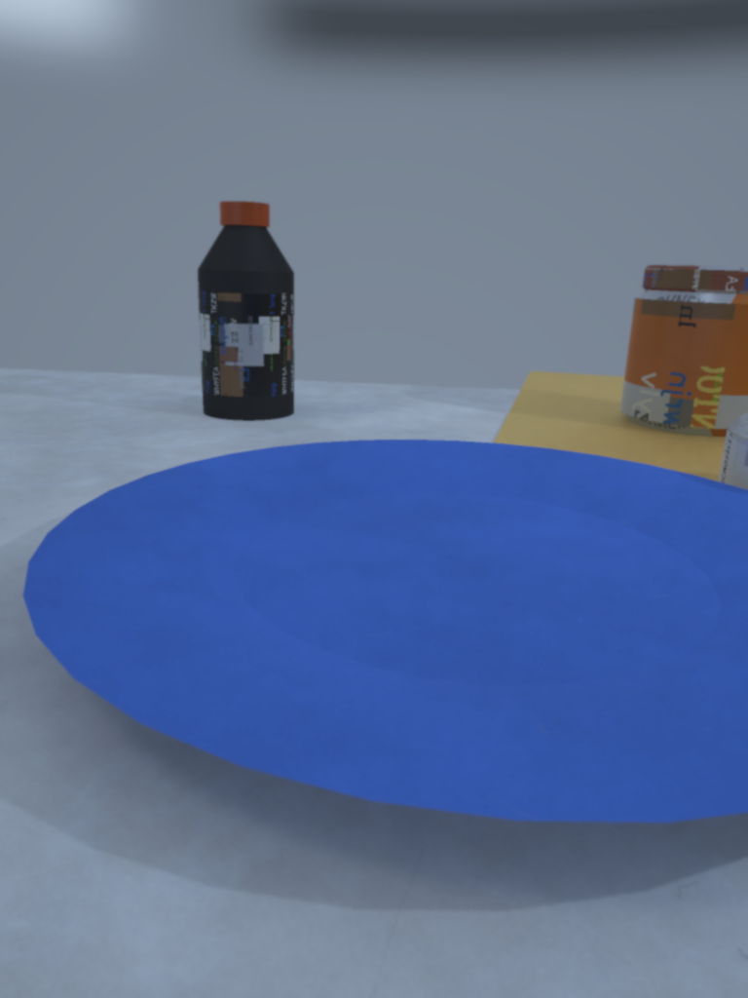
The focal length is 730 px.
* **deeper of point column 262, row 420 and point column 668, row 978:** point column 262, row 420
* **viewer distance to the bottle seen at column 246, row 320 (centimetres):** 43.6
* **proximity winner the plate seen at column 424, row 624 vs point column 220, row 877:** point column 220, row 877
* **point column 463, row 461 range from camera (centimetres):** 32.5
* **estimated depth of point column 195, row 386 (centimetres):** 57.5
* **camera range to point column 421, row 505 (centimetres):** 28.5
